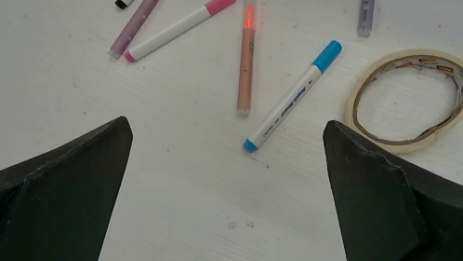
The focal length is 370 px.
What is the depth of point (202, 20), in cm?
35.9
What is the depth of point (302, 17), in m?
0.343
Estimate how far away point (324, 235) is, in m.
0.284
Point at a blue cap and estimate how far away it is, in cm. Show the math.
Pixel: (333, 49)
Opposite edges: (317, 67), (339, 43)
Apparent size = √((339 - 317)² + (67 - 43)²) = 33 px
Physical size ≈ 2.9 cm
Distance = focal length · physical size / apparent size = 370 · 2.9 / 33 = 32.5 cm
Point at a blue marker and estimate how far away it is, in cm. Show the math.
Pixel: (292, 98)
Opposite edges: (247, 150), (339, 43)
Apparent size = √((339 - 247)² + (150 - 43)²) = 141 px
Physical size ≈ 12.3 cm
Distance = focal length · physical size / apparent size = 370 · 12.3 / 141 = 32.3 cm
